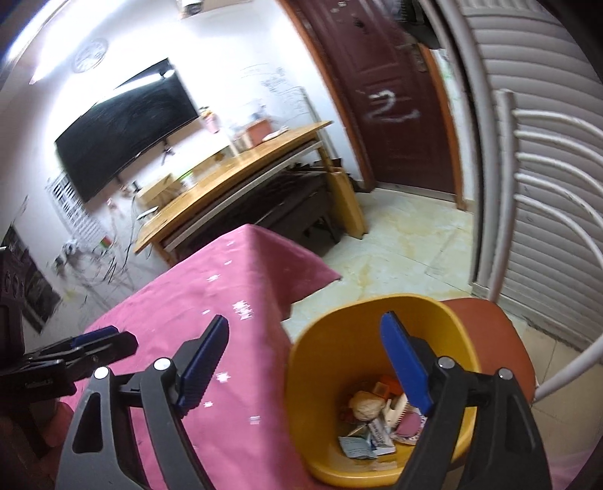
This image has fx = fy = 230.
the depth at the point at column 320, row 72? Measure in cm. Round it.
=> I'd say 129 centimetres.
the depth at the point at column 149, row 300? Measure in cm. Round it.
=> I'd say 32 centimetres.
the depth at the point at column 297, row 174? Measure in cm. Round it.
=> I'd say 137 centimetres.
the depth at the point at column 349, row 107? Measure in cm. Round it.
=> I'd say 146 centimetres.
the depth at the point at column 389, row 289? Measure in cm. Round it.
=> I'd say 107 centimetres.
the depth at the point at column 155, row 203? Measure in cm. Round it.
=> I'd say 128 centimetres.
